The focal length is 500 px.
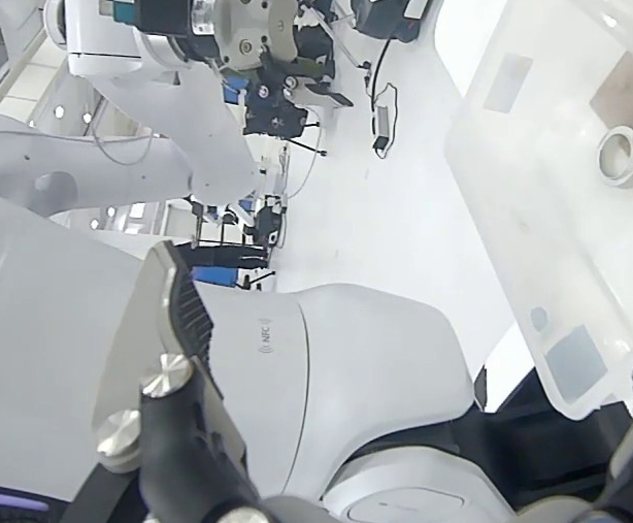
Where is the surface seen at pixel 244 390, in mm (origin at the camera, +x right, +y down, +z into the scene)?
(-58, 115, 479)

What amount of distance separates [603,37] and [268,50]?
0.293 m

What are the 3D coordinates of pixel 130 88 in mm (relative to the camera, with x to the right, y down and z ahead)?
(-173, -167, 495)

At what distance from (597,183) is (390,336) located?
0.264 meters

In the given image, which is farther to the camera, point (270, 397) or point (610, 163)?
point (270, 397)

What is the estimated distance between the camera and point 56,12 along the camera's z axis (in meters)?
0.464

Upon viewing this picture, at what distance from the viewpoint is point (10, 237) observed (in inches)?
17.31

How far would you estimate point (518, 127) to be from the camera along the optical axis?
462 mm

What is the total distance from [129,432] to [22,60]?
604.5 cm

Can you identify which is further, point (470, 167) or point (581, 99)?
point (470, 167)

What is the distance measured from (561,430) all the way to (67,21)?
3.043 feet

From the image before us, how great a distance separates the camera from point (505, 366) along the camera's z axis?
105.4 centimetres

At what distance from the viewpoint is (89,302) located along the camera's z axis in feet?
1.432

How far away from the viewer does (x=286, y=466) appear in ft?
1.595

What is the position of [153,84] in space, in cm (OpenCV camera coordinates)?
(-15.3, -17.3, 49.6)

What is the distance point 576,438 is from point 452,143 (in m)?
0.650

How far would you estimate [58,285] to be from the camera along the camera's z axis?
435 mm

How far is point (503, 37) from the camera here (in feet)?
1.280

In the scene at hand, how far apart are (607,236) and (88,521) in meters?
0.402

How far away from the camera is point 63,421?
1.313 feet
